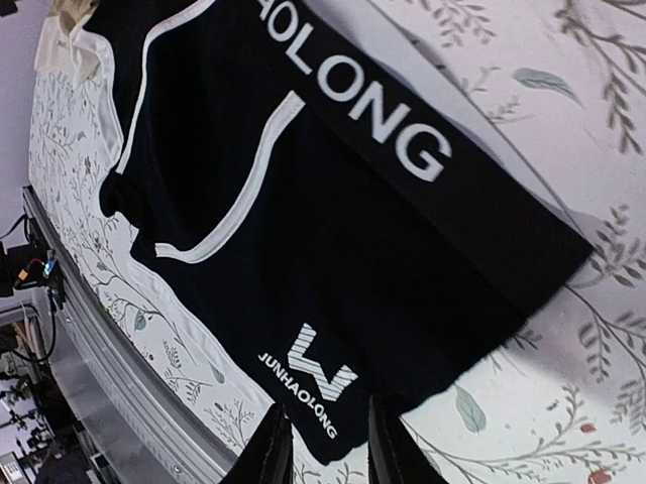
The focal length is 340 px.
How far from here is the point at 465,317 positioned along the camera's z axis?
0.362ft

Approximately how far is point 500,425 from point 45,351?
1007mm

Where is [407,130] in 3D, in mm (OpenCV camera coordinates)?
(28, -37, 112)

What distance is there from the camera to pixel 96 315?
0.329 m

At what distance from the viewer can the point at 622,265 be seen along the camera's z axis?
0.083 meters

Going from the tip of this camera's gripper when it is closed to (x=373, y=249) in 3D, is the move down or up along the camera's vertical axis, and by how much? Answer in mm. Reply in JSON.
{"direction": "up", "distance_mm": 49}

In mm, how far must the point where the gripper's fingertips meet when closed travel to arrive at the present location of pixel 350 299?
53

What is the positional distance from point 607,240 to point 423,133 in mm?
72

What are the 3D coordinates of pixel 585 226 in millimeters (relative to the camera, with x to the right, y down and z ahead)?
(84, -4, 89)

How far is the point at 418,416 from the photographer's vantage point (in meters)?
0.133

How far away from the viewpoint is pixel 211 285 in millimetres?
184

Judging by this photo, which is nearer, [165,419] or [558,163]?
[558,163]

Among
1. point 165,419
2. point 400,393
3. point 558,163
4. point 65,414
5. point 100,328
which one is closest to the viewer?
point 558,163

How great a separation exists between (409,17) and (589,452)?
18.6 cm

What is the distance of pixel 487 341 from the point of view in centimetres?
10.7

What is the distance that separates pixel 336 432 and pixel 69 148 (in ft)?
1.261

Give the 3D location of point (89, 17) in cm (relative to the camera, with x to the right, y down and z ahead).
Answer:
(-19.3, -18.3, 19.5)

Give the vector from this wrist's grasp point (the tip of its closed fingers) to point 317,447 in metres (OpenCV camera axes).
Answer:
(-0.005, 0.060, 0.071)

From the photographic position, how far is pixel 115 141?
0.232 m

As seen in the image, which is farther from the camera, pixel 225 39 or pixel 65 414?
pixel 65 414

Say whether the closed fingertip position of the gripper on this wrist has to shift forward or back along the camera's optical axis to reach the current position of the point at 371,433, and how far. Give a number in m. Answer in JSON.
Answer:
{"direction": "back", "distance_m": 0.018}

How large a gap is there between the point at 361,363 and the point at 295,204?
73mm

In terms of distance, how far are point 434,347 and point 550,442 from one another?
0.225ft

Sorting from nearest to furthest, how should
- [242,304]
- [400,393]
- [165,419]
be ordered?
1. [400,393]
2. [242,304]
3. [165,419]

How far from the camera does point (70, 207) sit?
12.64 inches

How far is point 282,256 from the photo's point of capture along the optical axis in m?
0.152

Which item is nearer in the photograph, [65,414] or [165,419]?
[165,419]
